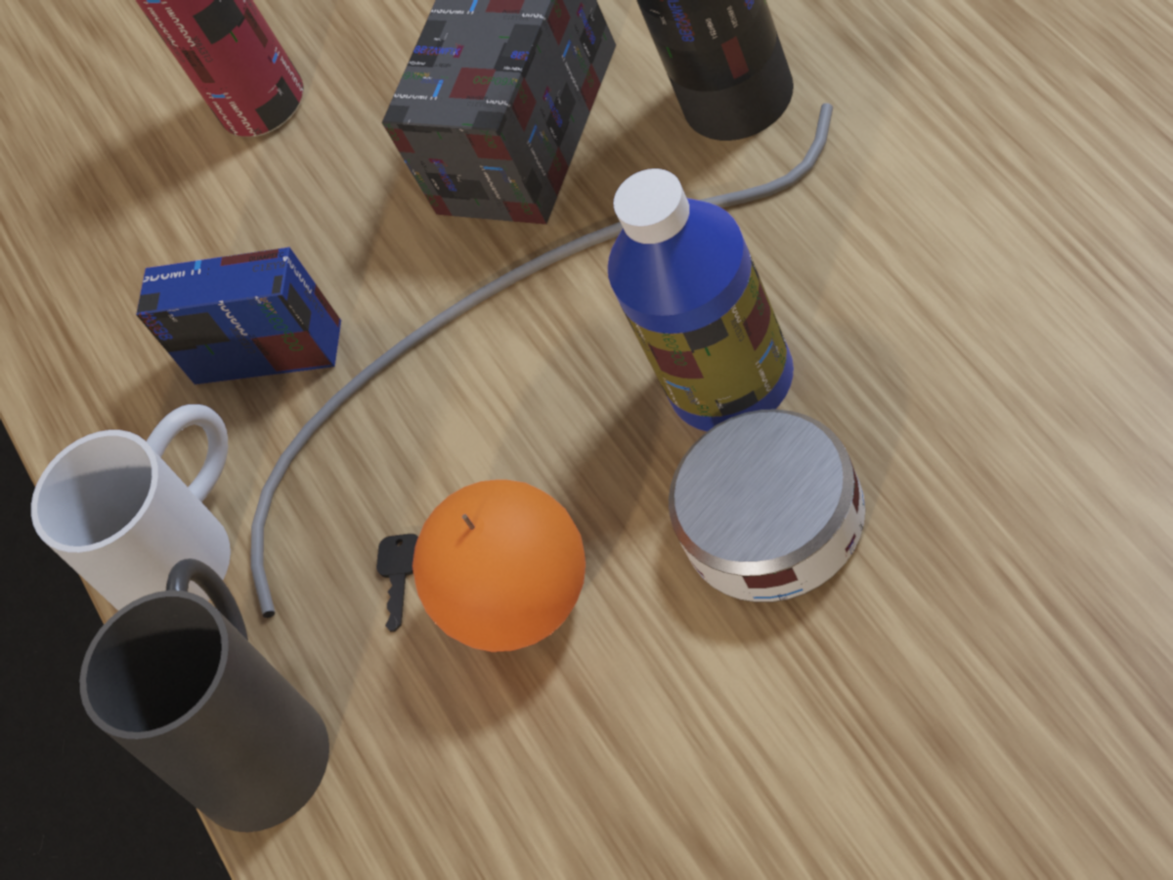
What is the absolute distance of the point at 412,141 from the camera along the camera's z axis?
108.6 cm

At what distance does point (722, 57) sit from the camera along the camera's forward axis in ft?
3.465

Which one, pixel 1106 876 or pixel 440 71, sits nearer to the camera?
pixel 1106 876

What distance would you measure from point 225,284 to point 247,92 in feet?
0.522

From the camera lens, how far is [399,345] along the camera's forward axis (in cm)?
109.7

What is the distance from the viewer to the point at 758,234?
3.518 feet

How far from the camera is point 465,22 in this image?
109.8cm

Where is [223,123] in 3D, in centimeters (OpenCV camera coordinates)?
(-20.5, -17.9, 121.1)

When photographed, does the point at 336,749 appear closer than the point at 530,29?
Yes

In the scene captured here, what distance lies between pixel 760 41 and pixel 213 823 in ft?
1.516

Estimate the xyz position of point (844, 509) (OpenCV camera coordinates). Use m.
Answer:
(0.113, 0.031, 0.938)

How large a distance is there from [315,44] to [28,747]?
89.9cm

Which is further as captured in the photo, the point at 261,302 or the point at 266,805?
the point at 261,302

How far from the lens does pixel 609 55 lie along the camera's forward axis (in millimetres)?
1161

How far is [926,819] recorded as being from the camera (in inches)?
34.97

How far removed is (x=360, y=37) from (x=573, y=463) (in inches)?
13.29

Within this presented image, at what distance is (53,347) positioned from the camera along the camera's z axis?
117.9 cm
